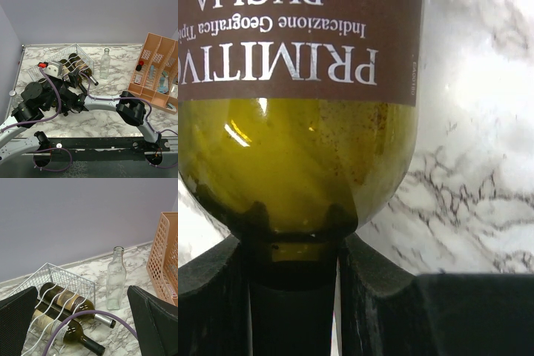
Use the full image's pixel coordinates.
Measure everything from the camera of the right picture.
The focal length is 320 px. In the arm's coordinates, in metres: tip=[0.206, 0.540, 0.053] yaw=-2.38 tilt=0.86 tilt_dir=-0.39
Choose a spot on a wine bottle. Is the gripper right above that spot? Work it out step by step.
Wine bottle: pixel (291, 163)
Where the gripper would land: (326, 208)
Offset right in the picture: about 0.029 m (measured parallel to the ground, though from here the point appears left of the landing spot)
Offset up in the picture: about 0.030 m
Picture right, in the arm's axes = (cos(yaw), sin(yaw)) = (cos(-2.38), sin(-2.38)) = (-0.724, -0.690)
Picture up, in the arm's axes = (-sin(yaw), cos(yaw)) = (0.690, -0.724)
Move = offset right * picture right + offset up * picture up = 0.029 * (-0.724, -0.690) + 0.030 * (0.690, -0.724) = (0.000, -0.042) m
Target = tip + move = (0.206, 0.540) + (0.000, -0.042) = (0.206, 0.498) m
Distance to move = sqrt(0.000^2 + (-0.042)^2) = 0.042 m
Lined up (within 0.02 m)? 0.042 >= 0.02, so no
